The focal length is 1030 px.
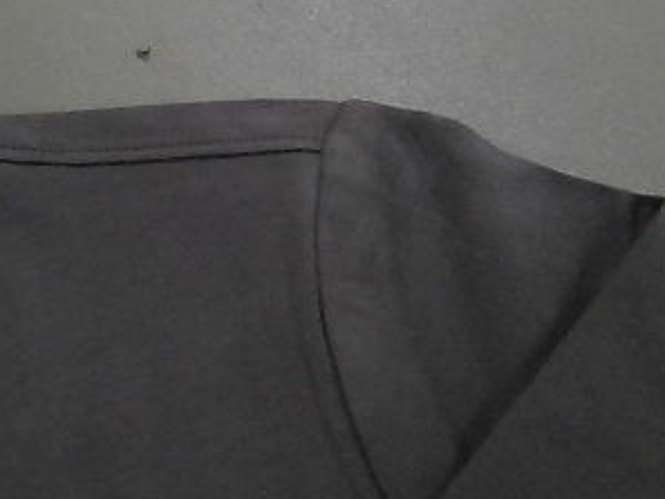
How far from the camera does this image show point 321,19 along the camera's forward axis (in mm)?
247

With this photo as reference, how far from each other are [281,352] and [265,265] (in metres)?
0.020

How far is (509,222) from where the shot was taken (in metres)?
0.223

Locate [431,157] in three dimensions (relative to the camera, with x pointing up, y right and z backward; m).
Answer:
(0.020, 0.021, -0.229)

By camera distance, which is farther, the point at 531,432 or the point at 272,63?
the point at 272,63

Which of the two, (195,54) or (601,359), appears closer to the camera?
(601,359)

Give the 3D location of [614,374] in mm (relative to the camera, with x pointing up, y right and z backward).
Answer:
(-24, 54, -211)

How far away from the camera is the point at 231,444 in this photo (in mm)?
208

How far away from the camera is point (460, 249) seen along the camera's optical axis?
222mm

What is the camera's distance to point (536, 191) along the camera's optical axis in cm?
22.6

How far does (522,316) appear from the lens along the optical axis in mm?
216

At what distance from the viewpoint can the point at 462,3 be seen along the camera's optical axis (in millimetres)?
247

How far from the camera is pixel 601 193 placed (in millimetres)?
225

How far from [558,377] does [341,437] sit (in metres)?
0.044

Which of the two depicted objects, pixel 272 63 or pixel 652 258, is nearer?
pixel 652 258

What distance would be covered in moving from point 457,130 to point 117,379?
91 millimetres

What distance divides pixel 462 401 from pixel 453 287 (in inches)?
0.93

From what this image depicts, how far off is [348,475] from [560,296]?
0.056 m

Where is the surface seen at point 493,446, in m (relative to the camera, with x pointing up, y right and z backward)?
(-0.037, 0.030, -0.206)

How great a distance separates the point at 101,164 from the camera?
23.3 cm

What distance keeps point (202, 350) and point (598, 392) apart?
78 mm
